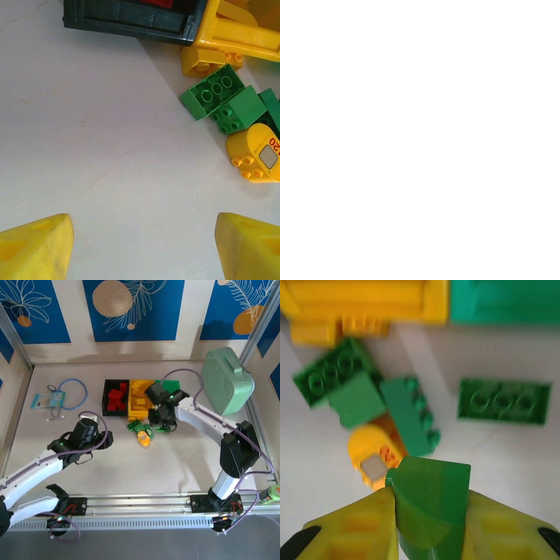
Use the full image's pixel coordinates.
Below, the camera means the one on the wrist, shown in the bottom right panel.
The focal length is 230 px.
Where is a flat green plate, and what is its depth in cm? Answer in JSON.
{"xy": [504, 401], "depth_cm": 16.8}
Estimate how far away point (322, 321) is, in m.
0.167
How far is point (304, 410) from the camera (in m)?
0.218
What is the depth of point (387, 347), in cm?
19.3
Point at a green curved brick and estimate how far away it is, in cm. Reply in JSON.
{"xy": [433, 484], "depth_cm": 9.0}
